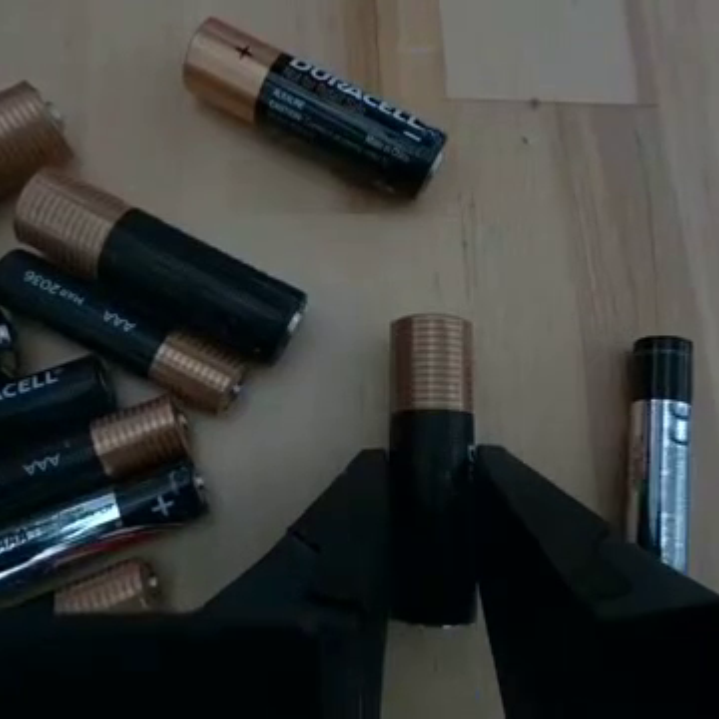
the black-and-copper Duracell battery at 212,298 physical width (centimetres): 1.4
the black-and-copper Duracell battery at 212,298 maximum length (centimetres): 4.9
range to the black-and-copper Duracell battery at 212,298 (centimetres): 10.5
